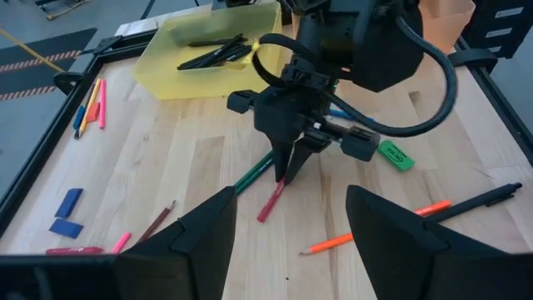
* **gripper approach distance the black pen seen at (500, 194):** 6 in.
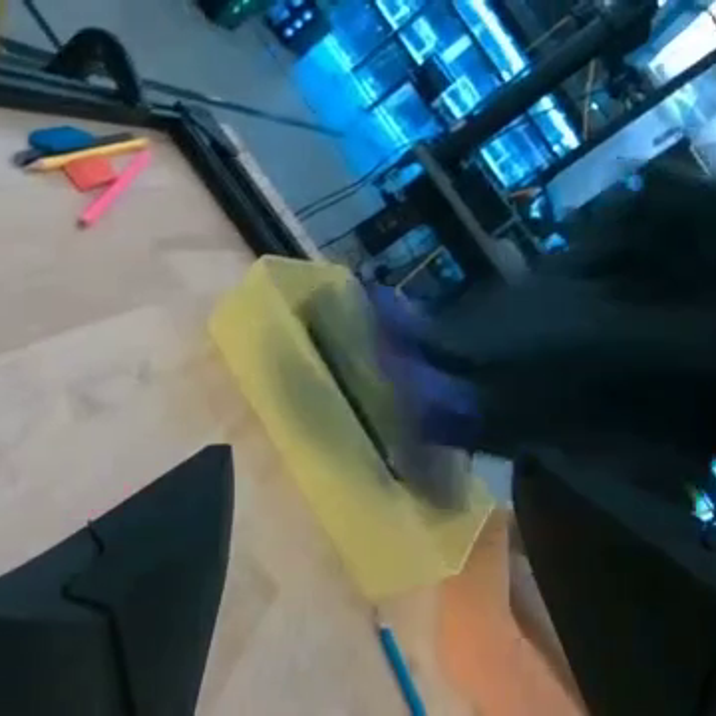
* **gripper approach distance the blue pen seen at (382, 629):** 10 in.
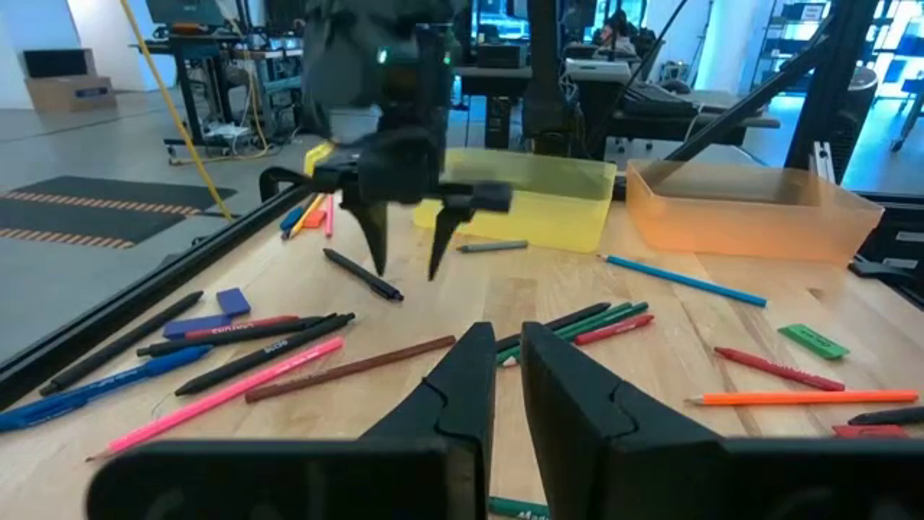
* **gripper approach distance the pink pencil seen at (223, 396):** 7 in.
